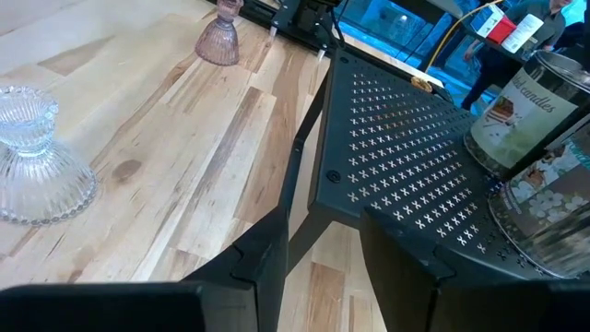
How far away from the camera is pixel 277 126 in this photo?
415 millimetres

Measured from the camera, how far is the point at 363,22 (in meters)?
3.48

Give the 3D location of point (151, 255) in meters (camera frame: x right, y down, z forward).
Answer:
(-0.122, 0.073, 0.243)

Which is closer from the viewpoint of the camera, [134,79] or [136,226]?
[136,226]

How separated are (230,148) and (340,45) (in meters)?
0.41

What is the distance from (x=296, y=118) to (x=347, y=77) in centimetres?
16.8

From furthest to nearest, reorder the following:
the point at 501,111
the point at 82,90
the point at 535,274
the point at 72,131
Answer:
the point at 82,90
the point at 72,131
the point at 501,111
the point at 535,274

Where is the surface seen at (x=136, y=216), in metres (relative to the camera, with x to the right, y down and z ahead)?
(-0.143, 0.043, 0.260)

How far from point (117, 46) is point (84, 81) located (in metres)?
0.09

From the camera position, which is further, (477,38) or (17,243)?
(477,38)

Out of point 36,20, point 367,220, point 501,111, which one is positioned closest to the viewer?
point 367,220

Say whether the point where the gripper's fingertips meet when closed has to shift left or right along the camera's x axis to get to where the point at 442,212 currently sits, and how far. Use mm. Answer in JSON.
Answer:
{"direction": "right", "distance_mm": 86}

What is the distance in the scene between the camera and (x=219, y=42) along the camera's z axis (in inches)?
17.56

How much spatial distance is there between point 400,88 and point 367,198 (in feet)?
0.60

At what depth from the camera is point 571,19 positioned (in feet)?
6.49

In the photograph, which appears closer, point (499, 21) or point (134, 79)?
point (134, 79)

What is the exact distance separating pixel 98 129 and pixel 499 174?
0.39m

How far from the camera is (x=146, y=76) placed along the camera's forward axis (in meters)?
0.38

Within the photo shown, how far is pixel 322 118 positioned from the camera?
233 millimetres

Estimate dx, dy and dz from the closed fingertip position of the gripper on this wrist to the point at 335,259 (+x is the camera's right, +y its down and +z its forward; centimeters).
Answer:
(2.5, 7.8, 20.1)

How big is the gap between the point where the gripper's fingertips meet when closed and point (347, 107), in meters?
0.16

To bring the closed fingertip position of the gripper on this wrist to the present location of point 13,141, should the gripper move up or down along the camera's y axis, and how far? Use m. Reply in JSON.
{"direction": "up", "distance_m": 0.035}

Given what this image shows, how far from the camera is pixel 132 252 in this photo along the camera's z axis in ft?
0.79

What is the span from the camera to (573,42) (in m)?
2.01

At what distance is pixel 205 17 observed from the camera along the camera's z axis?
538 millimetres

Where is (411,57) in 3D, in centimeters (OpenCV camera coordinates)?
(123.2, -121.3, 331.8)

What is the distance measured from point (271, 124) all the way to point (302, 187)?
0.11 metres
